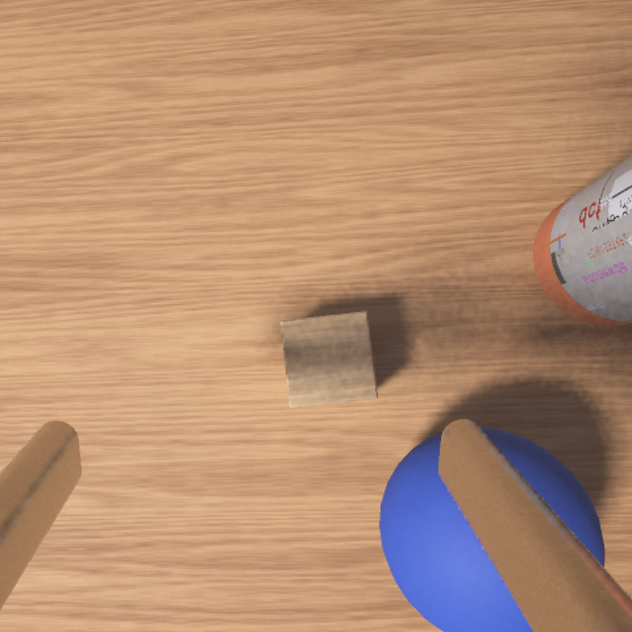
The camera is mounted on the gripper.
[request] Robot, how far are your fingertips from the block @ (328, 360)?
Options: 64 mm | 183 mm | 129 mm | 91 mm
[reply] 64 mm
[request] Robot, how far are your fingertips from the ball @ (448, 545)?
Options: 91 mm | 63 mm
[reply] 63 mm
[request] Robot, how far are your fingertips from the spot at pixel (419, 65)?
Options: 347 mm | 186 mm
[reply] 186 mm
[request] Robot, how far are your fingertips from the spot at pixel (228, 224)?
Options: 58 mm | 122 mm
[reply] 122 mm
